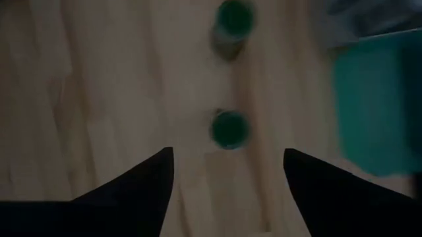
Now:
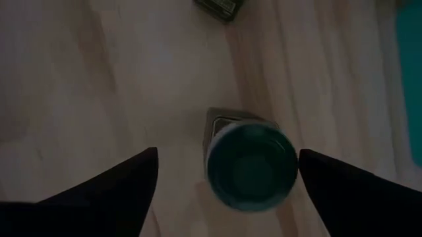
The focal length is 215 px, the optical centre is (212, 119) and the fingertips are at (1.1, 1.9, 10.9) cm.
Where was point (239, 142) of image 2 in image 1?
[225, 117]
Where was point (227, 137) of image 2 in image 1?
[221, 115]
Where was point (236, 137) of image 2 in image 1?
[224, 115]
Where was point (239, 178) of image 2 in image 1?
[225, 132]
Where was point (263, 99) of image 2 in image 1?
[248, 108]
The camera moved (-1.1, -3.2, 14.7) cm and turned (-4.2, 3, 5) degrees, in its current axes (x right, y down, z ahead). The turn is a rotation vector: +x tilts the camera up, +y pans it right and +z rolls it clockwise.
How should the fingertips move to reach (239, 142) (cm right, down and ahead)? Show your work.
Match in image 1: (225, 117)
Lens distortion: small
Without the rotation = (225, 117) rotated by (4.2, -3, -5) degrees = (213, 101)
Shift in y = 101 - 142 = -41 px
Pixels from centre = 101 - 119 = -18 px
Depth = (focal length * move down - pixels from centre * move ahead) / shift = (215 * (-3.2) - (-18) * 14.7) / (-41) = (-688 - (-264.6)) / (-41) = -423.4 / (-41) = 10.3 cm
Right of the camera = (x - centre x) * depth / focal length = (239 - 212) * 10.3 / 215 = 1.3 cm
Down from the camera = (y - centre y) * depth / focal length = (142 - 119) * 10.3 / 215 = 1.1 cm
From the fingertips = (right, down, depth) - fingertips = (1.3, 1.1, 10.3) - (1.1, 1.9, 10.9) = (0.2, -0.8, -0.6) cm
Between the fingers? yes
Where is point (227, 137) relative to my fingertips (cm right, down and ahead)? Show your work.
Match in image 1: (221, 115)
Lens distortion: small
Without the rotation = (221, 115) rotated by (4.2, -3, -5) degrees = (209, 99)
Shift in y = 99 - 137 = -38 px
Pixels from centre = 99 - 119 = -20 px
Depth = (focal length * move down - pixels from centre * move ahead) / shift = (215 * (-3.2) - (-20) * 14.7) / (-38) = (-688 - (-294)) / (-38) = -394 / (-38) = 10.4 cm
Right of the camera = (x - centre x) * depth / focal length = (227 - 212) * 10.4 / 215 = 0.7 cm
Down from the camera = (y - centre y) * depth / focal length = (137 - 119) * 10.4 / 215 = 0.9 cm
From the fingertips = (right, down, depth) - fingertips = (0.7, 0.9, 10.4) - (1.1, 1.9, 10.9) = (-0.4, -1.0, -0.5) cm
Between the fingers? maybe
